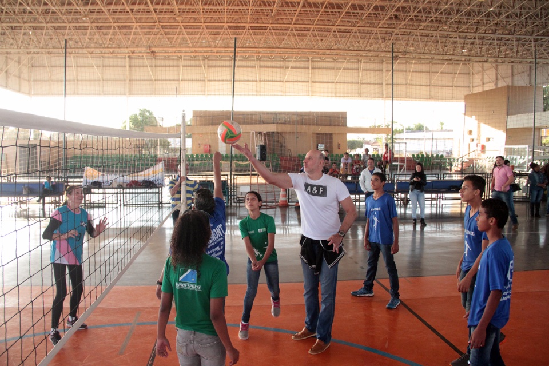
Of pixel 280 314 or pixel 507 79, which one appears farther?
pixel 507 79

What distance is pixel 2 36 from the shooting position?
2412cm

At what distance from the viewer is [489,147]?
103 feet

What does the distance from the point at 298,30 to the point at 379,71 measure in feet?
39.3

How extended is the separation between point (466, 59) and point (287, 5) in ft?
38.4

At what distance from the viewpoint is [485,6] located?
21328 mm

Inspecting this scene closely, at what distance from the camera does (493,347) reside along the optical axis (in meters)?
2.86

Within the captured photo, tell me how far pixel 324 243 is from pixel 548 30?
2518 cm

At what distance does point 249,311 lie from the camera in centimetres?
418

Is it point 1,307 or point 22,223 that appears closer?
point 1,307

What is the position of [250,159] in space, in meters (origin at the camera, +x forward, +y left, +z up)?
(3.61, 0.22, 0.21)

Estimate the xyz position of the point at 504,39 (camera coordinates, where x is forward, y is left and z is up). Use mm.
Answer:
(24609, -14170, 8854)

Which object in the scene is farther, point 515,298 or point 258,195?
point 515,298

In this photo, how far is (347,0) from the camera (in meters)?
19.5

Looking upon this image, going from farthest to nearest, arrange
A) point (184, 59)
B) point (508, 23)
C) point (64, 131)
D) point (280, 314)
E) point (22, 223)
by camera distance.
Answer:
point (184, 59), point (508, 23), point (22, 223), point (280, 314), point (64, 131)

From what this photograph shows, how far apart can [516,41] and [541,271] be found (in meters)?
24.0

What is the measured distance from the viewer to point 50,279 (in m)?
6.04

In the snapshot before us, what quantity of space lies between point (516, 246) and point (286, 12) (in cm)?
1872

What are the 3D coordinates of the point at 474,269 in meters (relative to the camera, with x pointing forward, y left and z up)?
(3.39, -1.70, -0.73)

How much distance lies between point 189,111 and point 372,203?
29.0m

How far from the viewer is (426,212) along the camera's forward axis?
42.6 feet

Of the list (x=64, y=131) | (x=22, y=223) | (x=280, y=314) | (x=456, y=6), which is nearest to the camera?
(x=64, y=131)

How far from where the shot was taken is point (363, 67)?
33.2 metres
